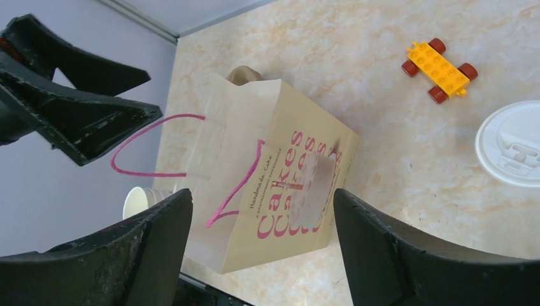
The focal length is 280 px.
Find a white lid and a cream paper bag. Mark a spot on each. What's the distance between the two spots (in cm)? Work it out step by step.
White lid: pixel (507, 143), depth ~ 27.9 cm
Cream paper bag: pixel (257, 111), depth ~ 28.8 cm
Offset in the image plane ~ 25.8 cm
Depth offset = 28.8 - 27.9 = 0.9 cm
Distance = sqrt(offset in the image plane**2 + depth offset**2) = sqrt(25.8**2 + 0.9**2) = 25.8 cm
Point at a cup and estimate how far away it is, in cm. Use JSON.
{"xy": [143, 197], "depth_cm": 49.7}
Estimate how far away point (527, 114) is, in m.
0.273
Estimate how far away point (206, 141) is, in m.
0.344
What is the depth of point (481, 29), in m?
0.410
